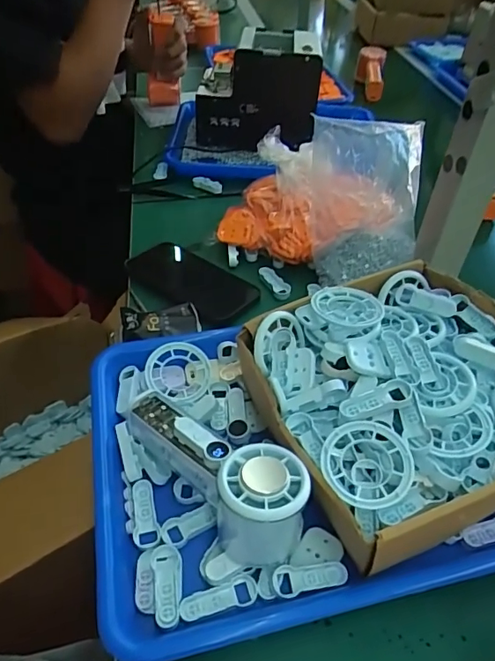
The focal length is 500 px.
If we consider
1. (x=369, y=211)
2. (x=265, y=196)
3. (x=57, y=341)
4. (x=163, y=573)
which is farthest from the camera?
(x=57, y=341)

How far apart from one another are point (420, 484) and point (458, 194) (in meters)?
0.253

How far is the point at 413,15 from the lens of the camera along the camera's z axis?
108.7cm

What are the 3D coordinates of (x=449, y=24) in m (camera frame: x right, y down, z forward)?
(0.463, -0.701, 1.138)

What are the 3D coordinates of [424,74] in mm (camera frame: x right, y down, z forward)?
(372, -537, 1043)

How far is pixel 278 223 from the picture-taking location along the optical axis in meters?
0.558

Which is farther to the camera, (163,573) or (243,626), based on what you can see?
(163,573)

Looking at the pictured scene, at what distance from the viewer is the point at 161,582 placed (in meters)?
0.327

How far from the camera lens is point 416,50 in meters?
1.057

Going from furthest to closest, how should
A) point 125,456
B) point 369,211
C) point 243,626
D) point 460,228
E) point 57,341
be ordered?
point 57,341, point 369,211, point 460,228, point 125,456, point 243,626

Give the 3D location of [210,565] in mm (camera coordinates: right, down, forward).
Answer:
(-24, 154, 325)

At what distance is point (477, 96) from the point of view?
38.1cm

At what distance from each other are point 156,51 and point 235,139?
0.259m

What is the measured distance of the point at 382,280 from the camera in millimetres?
430

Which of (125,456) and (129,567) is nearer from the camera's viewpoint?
(129,567)

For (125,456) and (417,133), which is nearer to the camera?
(125,456)

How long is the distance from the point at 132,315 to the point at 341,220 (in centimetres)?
24.7

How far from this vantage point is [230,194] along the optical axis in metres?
0.680

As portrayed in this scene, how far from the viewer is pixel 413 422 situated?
1.097 feet

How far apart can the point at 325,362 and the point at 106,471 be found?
0.188 m

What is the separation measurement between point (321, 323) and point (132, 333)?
0.593 ft

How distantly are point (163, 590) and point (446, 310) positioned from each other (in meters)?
0.300

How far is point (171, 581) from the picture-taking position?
1.073 ft
